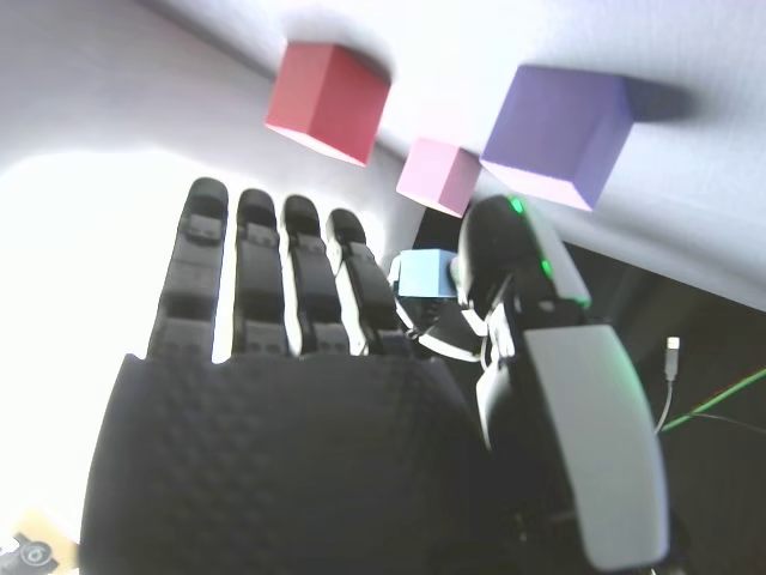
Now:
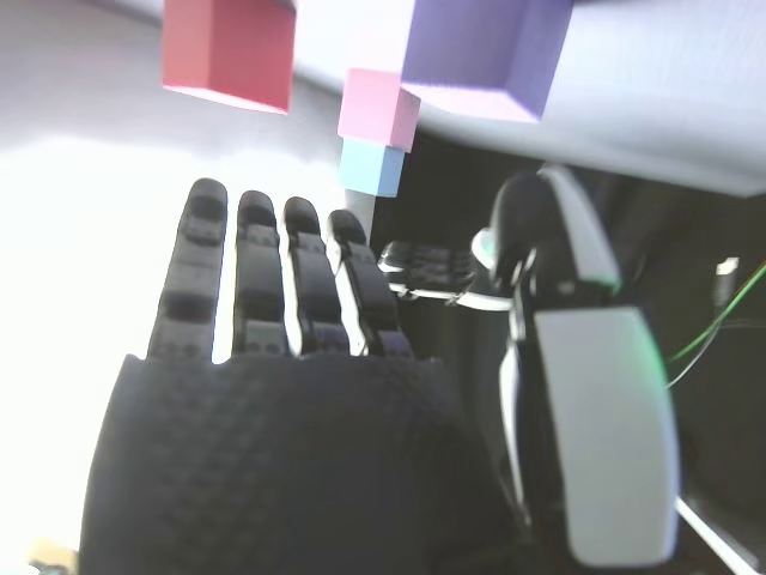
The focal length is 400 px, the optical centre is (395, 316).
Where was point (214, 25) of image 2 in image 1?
[324, 85]
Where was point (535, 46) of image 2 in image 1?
[602, 148]
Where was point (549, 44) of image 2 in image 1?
[612, 149]
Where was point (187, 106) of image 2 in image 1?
[268, 143]
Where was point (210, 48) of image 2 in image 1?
[316, 102]
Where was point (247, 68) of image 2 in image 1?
[341, 123]
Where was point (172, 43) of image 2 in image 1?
[283, 92]
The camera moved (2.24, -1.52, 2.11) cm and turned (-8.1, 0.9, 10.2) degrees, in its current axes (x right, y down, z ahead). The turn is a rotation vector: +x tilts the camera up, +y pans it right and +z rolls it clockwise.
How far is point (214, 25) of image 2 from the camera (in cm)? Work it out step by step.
Match in image 1: (324, 85)
Lens distortion: too large to triangulate
Depth: about 23.2 cm
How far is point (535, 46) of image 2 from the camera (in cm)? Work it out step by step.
Match in image 1: (602, 148)
Lens distortion: small
Without the rotation = (602, 148) rotated by (8.1, -0.9, -10.2) degrees = (570, 41)
Disparity in x = 570 - 535 = 35 px
Pixels from centre = 570 - 395 = 175 px
Depth = (focal length * move right - pixels from centre * move ahead) / disparity = (400 * 2.24 - 175 * 2.11) / 35 = (896 - 369.25) / 35 = 526.75 / 35 = 15.1 cm
